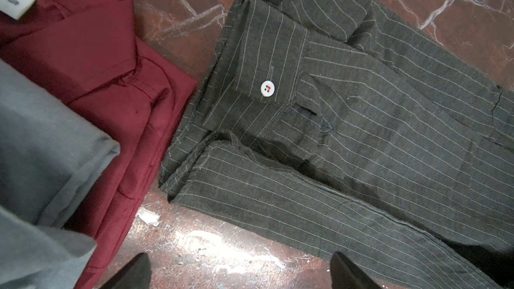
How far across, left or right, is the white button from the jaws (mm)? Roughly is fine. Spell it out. twenty-four millimetres right
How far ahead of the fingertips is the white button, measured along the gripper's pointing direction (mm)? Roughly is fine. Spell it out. one hundred one millimetres
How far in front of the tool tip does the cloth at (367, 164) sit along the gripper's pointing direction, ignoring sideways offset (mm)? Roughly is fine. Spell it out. one hundred seventeen millimetres
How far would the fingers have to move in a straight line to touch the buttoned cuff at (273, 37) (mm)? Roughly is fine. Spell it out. one hundred forty-eight millimetres
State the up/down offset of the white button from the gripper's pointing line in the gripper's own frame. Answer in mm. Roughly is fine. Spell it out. sixty-two millimetres up
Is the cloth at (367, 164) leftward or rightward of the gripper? right
